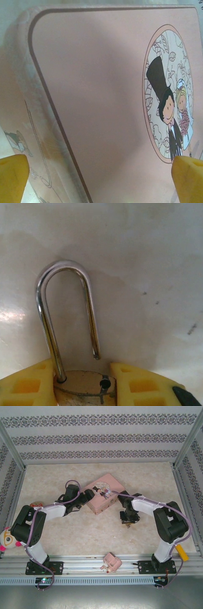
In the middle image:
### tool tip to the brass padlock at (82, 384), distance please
About 0.8 inches from the brass padlock at (82, 384).

